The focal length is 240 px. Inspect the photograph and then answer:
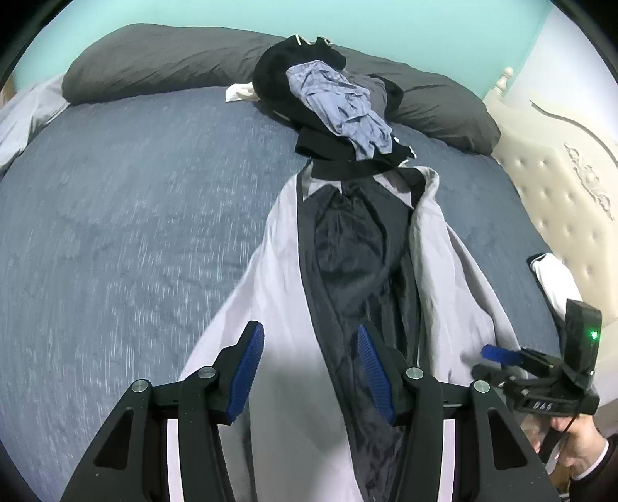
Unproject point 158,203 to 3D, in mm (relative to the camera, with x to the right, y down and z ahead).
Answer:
(-219, -86, 289)

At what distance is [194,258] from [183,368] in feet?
0.428

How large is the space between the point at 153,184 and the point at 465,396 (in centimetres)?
42.4

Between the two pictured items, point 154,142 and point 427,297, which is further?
point 154,142

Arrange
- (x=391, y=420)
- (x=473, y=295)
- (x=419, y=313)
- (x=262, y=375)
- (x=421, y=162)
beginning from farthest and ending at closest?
(x=421, y=162) → (x=473, y=295) → (x=419, y=313) → (x=262, y=375) → (x=391, y=420)

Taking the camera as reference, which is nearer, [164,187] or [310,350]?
[310,350]

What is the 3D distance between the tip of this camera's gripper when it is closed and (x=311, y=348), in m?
0.092

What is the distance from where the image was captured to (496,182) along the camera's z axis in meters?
0.756

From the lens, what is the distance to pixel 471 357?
11.10 inches

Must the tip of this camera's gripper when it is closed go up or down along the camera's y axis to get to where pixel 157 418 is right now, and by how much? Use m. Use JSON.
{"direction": "down", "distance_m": 0.020}

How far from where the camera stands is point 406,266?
1.028ft

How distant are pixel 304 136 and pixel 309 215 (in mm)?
240

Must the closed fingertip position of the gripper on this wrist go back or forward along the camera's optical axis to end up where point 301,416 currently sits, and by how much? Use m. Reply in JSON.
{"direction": "forward", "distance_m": 0.051}

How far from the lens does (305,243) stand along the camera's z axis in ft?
0.909

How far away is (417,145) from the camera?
0.678 meters

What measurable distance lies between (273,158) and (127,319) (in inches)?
14.09

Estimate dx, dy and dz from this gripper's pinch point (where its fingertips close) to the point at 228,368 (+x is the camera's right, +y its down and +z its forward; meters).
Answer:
(-0.030, 0.005, -0.051)

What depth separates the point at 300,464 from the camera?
0.158 meters

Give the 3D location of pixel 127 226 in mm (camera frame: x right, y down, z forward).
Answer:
(-249, -50, 254)

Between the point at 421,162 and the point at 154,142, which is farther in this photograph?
the point at 421,162

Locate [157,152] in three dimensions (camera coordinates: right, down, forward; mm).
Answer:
(-280, -205, 341)

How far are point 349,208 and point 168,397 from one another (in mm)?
346

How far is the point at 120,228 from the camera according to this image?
0.249 metres

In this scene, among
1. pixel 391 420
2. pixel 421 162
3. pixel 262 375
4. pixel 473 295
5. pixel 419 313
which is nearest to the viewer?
pixel 391 420

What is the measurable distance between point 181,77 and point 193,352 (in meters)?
0.689

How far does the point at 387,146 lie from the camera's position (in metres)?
0.504

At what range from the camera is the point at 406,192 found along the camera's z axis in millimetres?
432
